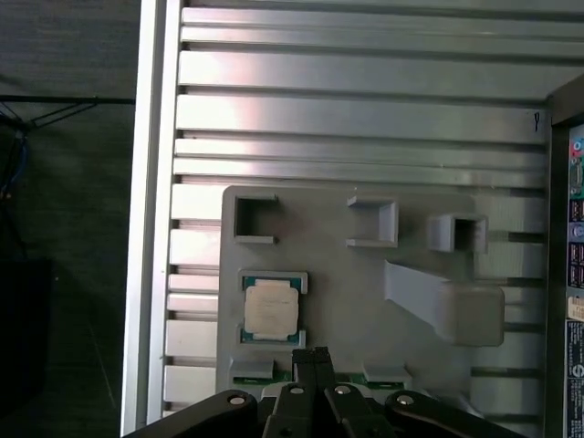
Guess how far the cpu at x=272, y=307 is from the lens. Its depth is about 0.293 m.
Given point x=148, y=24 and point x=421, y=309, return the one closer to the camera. point x=421, y=309
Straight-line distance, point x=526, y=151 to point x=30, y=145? Best guess: 1.383 m.
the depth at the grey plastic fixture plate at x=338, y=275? 0.309 m, roughly.
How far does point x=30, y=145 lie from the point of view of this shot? 1.180 m or so.
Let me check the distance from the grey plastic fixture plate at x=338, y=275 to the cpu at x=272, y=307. They're about 0.062 m apart.
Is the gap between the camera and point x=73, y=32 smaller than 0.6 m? no
